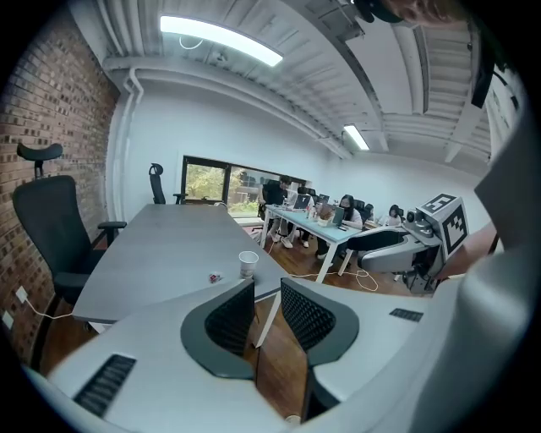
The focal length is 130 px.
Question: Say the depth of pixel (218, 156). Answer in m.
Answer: 2.17

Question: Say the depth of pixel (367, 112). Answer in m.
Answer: 1.85

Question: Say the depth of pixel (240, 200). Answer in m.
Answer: 2.93

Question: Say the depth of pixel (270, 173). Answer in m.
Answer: 3.18

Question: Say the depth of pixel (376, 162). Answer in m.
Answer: 3.10

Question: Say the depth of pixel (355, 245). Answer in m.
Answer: 0.21

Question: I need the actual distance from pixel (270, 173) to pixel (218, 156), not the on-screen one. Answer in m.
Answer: 1.40

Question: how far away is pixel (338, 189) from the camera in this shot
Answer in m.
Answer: 4.12

